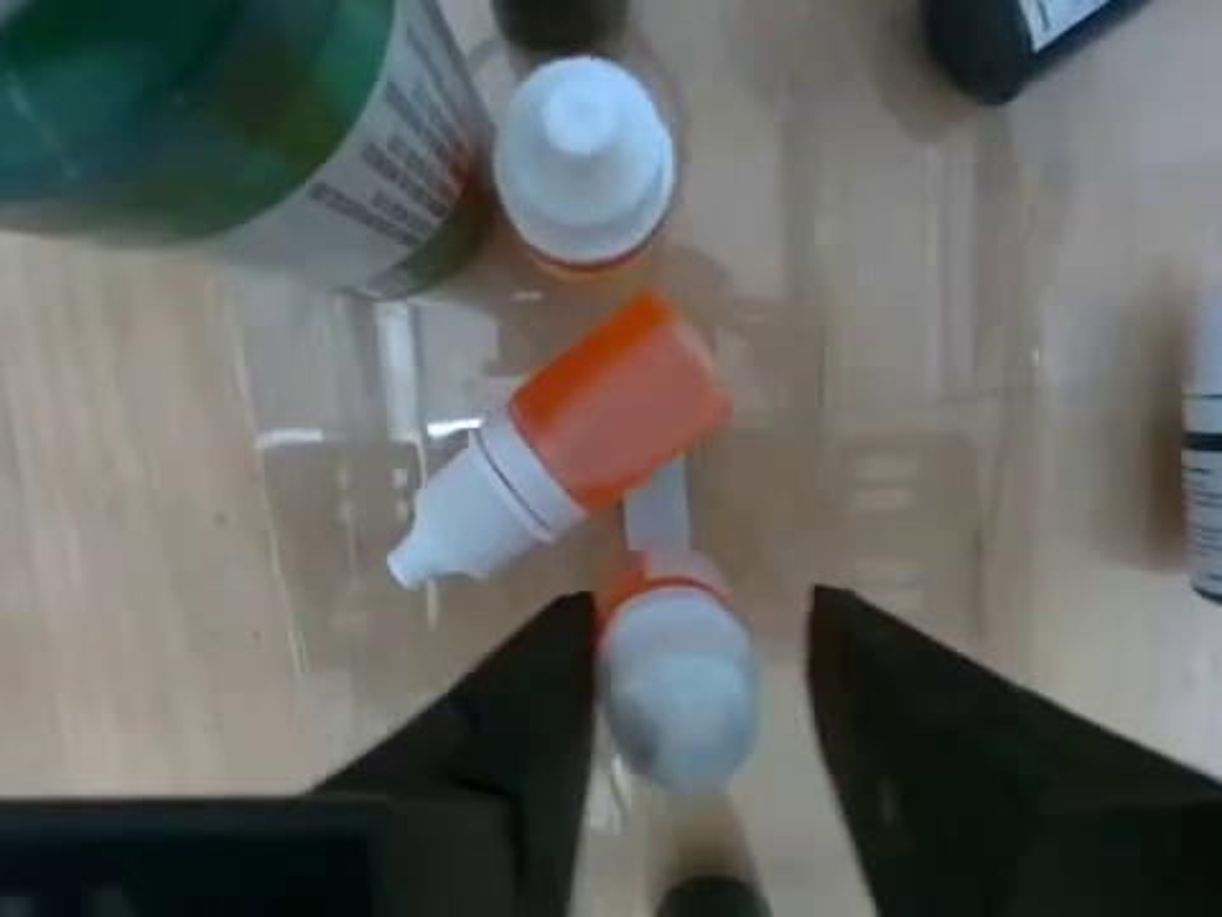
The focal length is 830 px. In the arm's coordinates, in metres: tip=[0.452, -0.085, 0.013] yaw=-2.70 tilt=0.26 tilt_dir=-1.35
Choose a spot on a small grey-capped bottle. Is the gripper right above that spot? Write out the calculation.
Small grey-capped bottle: pixel (675, 683)
Spot straight below the gripper: (693, 611)
Offset right in the picture ≈ -0.005 m
Offset up in the picture ≈ 0.000 m
Picture right, in the arm's axes = (cos(yaw), sin(yaw)) = (cos(-2.70), sin(-2.70)) = (-0.904, -0.427)
Picture up, in the arm's axes = (-sin(yaw), cos(yaw)) = (0.427, -0.904)
Move = offset right × picture right + offset up × picture up = -0.005 × (-0.904, -0.427) + 0.000 × (0.427, -0.904) = (0.005, 0.002) m
Goal = tip + move = (0.452, -0.085) + (0.005, 0.002) = (0.457, -0.083) m
Distance to move = √(0.005² + 0.002²) = 0.005 m
Lined up (within 0.02 m)? 0.005 < 0.02, so yes
